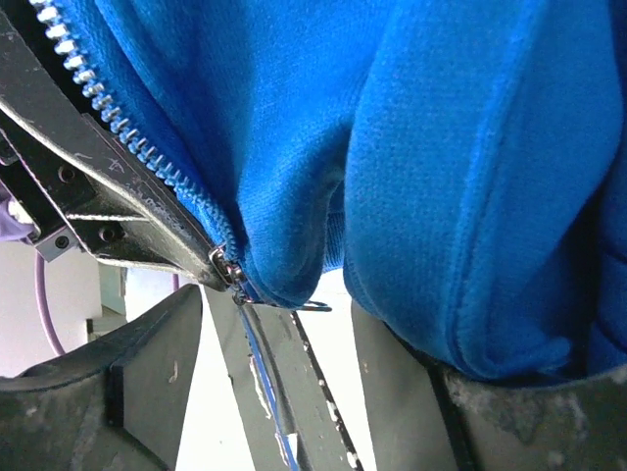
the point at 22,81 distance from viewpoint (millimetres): 132
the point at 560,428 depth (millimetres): 46
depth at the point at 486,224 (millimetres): 64
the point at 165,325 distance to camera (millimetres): 100
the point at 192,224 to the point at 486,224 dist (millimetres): 96
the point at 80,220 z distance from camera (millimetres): 168
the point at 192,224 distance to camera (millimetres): 135
